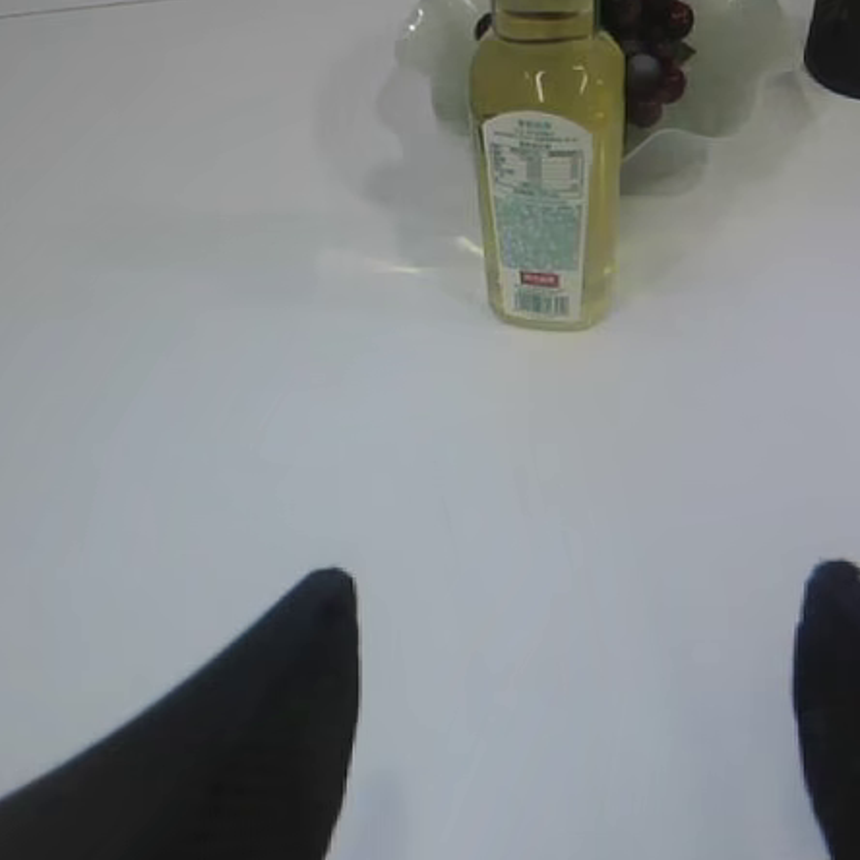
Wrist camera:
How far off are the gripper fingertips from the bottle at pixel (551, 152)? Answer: Around 286 mm
